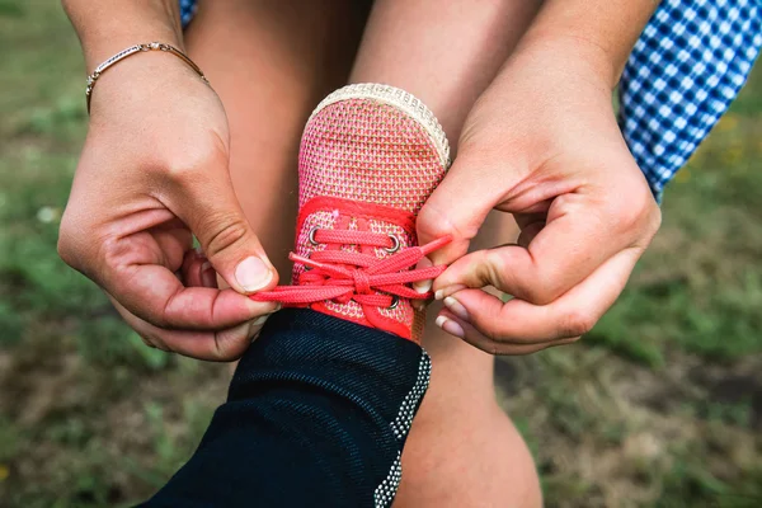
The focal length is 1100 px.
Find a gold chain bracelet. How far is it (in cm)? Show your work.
Location: (133, 52)
Edge pixels: (88, 76), (184, 53)
Size in the image = sqrt((184 - 88)^2 + (76 - 53)^2) = 99 px
True size: about 4.7 cm
Depth = focal length * true size / size in the image = 1100 * 4.7 / 99 = 52.2 cm
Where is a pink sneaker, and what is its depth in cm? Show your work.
Location: (365, 208)
Edge pixels: (352, 320), (380, 86)
Size in the image = sqrt((380 - 352)^2 + (320 - 86)^2) = 236 px
True size: about 10.6 cm
Depth = focal length * true size / size in the image = 1100 * 10.6 / 236 = 49.4 cm
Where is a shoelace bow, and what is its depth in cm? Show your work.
Location: (357, 272)
Edge pixels: (253, 295), (446, 267)
Size in the image = sqrt((446 - 253)^2 + (295 - 267)^2) = 195 px
True size: about 8.7 cm
Depth = focal length * true size / size in the image = 1100 * 8.7 / 195 = 49.1 cm
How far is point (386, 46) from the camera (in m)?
0.540
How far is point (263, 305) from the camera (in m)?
0.490
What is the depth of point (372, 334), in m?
0.479
